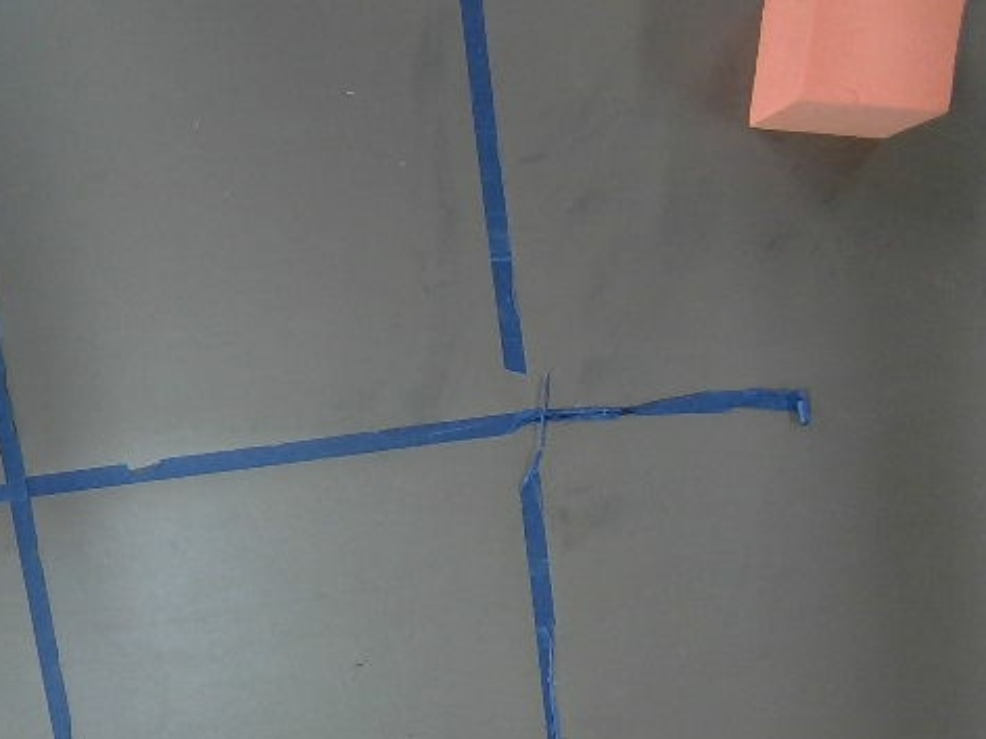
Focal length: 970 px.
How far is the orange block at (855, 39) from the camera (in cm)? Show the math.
Real span: about 8.0 cm
Endpoints: (762, 31), (955, 49)
Apparent span = sqrt((955 - 762)^2 + (49 - 31)^2) = 194 px
Distance = focal length * real span / apparent span = 970 * 8.0 / 194 = 40.0 cm
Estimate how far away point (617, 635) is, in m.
0.48
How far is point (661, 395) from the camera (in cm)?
46.1
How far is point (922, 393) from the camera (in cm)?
45.9
